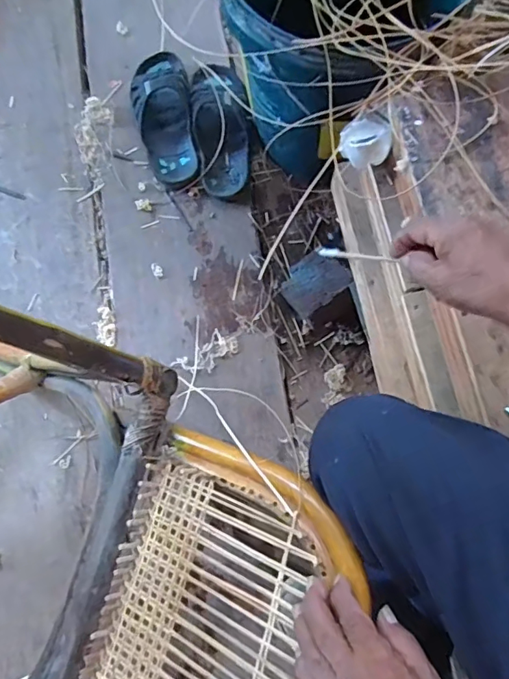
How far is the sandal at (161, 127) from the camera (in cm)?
83.2
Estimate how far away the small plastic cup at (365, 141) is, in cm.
53.2
